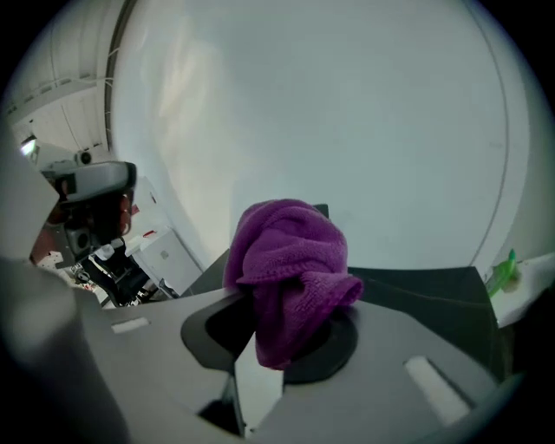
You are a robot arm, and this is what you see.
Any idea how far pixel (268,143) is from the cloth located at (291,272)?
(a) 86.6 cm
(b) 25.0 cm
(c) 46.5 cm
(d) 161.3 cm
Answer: b
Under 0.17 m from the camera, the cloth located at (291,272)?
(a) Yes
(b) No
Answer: a
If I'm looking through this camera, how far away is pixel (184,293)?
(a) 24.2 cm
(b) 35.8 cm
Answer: b
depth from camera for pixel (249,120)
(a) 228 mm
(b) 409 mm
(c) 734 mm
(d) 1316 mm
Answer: a
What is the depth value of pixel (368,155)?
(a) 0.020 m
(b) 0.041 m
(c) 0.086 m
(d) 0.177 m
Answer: d
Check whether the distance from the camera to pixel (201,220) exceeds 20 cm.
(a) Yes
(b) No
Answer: a
